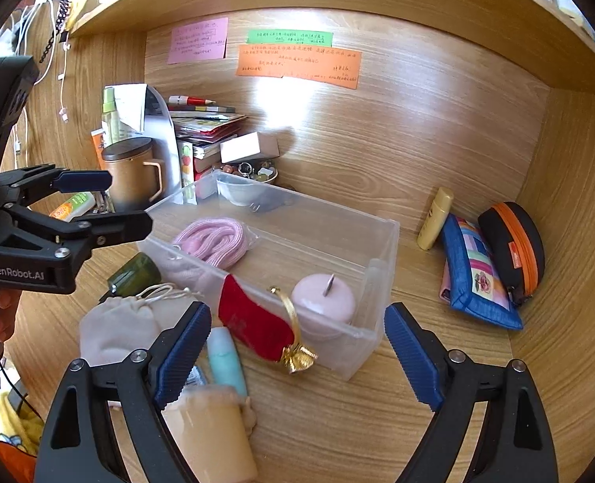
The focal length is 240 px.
Q: How far away from the viewer does the point at <153, 62> sit in inches? Leave out the unit.
A: 14.2
Q: How far away from the viewer does the point at <118, 113> sit in inches? Leave out the unit.
A: 11.6
Q: Give me the direct distance from the point at <153, 62> to the point at <452, 218>. (Unit: inches) Leave out the unit.
A: 26.3
Q: am i right that the point at <452, 218> is further from camera than the point at <89, 263>
Answer yes or no.
A: Yes
Q: What's the straight distance from the point at <89, 263> over to the point at <283, 209> in inches? Leave out the unit.
A: 11.4
